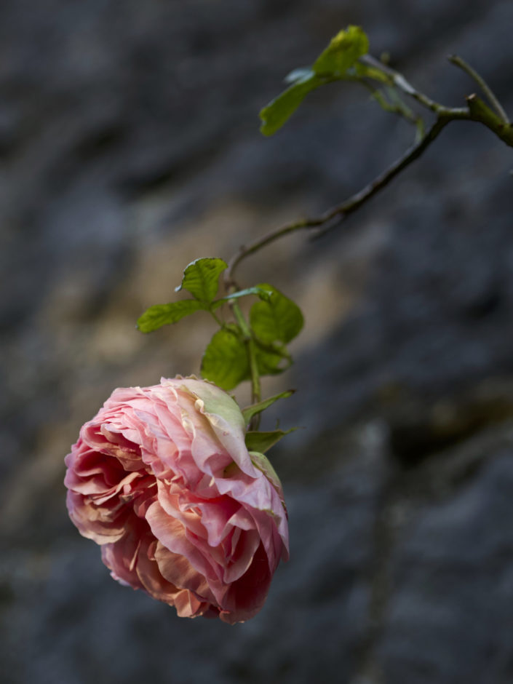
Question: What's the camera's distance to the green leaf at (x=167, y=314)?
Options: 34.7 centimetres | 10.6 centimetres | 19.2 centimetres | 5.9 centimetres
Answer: 34.7 centimetres

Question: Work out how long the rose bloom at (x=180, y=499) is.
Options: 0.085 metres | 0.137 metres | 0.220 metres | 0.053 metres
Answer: 0.085 metres

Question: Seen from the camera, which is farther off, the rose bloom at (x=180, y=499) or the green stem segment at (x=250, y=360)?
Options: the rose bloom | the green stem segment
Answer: the green stem segment

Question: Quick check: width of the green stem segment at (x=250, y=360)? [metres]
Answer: 0.003 metres

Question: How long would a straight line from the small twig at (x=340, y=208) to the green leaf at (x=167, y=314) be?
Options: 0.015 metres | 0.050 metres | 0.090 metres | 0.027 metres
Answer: 0.090 metres

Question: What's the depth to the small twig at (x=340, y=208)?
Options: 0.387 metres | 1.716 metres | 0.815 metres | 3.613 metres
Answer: 0.387 metres

